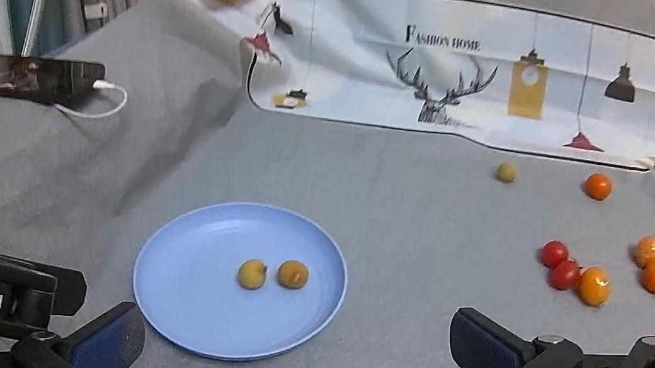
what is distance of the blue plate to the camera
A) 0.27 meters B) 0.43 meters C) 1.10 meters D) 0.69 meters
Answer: B
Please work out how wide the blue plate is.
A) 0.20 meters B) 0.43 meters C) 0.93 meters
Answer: A
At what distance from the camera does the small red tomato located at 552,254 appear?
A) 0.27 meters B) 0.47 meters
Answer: B
